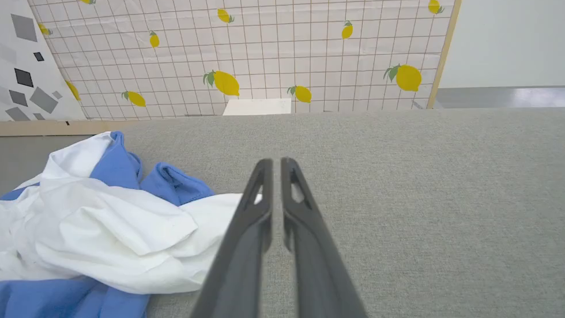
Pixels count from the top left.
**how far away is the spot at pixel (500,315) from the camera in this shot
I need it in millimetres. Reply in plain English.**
Along the camera's viewing axis, the spot at pixel (500,315) is 202 mm out.

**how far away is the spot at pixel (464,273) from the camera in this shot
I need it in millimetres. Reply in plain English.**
Along the camera's viewing axis, the spot at pixel (464,273) is 225 mm out.

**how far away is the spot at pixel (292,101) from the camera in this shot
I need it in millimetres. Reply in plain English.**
Along the camera's viewing axis, the spot at pixel (292,101) is 967 mm out.

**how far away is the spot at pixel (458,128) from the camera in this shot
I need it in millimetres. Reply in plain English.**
Along the camera's viewing axis, the spot at pixel (458,128) is 390 mm out.

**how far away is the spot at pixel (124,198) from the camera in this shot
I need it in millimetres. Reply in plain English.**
Along the camera's viewing axis, the spot at pixel (124,198) is 228 mm out.

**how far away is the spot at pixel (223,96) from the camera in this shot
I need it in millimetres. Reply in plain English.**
Along the camera's viewing axis, the spot at pixel (223,96) is 963 mm out.

